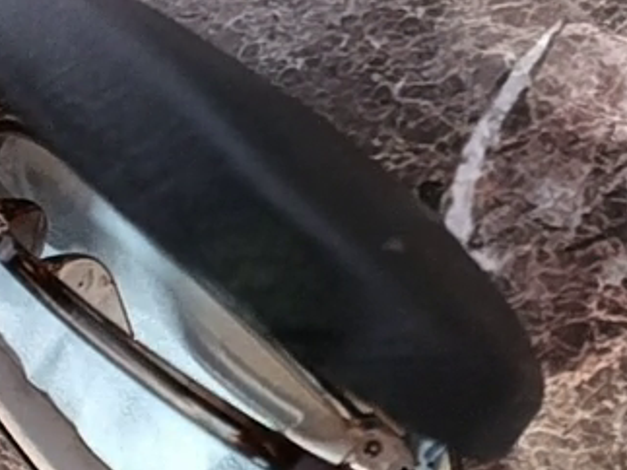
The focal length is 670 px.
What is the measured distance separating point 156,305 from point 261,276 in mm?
43

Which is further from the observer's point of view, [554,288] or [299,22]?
[299,22]

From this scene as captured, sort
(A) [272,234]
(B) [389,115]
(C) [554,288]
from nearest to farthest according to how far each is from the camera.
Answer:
1. (A) [272,234]
2. (C) [554,288]
3. (B) [389,115]

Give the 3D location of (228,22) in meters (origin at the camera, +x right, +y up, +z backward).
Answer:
(-0.020, 0.049, -0.147)

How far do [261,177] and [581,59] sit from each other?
0.071 meters

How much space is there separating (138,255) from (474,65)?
0.225 ft

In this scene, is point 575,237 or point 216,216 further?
point 575,237

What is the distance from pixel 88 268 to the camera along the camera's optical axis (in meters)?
0.110

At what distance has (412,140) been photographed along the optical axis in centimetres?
12.0

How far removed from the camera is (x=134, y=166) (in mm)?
71

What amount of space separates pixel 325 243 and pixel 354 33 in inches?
3.00

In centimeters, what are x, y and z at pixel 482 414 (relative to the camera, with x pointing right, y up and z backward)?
(2.0, -2.1, -7.4)

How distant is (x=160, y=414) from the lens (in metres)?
0.122

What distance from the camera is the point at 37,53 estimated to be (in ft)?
0.249

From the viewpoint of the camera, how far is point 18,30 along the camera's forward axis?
0.077 metres

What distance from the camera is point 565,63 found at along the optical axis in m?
0.110

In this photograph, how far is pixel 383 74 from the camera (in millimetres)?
126

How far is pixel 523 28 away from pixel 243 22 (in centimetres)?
6.3

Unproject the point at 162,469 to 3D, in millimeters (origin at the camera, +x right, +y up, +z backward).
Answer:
(-29, -44, -119)

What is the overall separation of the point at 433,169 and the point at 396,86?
0.019 m

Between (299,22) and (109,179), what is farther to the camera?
(299,22)

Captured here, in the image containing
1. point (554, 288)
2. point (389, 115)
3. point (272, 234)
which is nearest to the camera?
point (272, 234)

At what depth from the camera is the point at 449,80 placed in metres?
0.120
